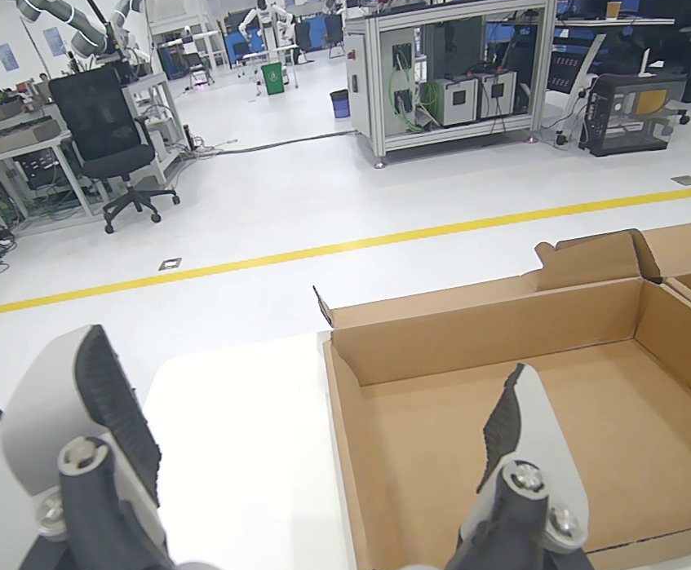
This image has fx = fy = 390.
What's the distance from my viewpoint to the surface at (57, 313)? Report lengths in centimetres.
approx. 194 cm
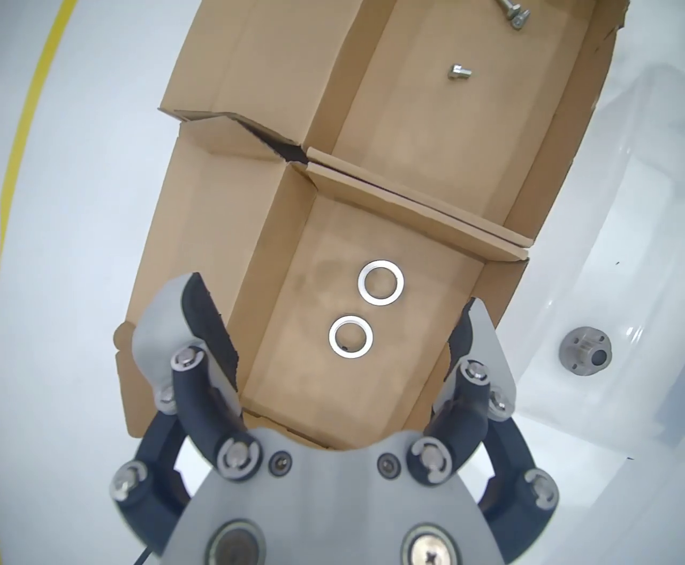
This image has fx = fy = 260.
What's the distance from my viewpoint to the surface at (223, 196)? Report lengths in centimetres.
approx. 29 cm
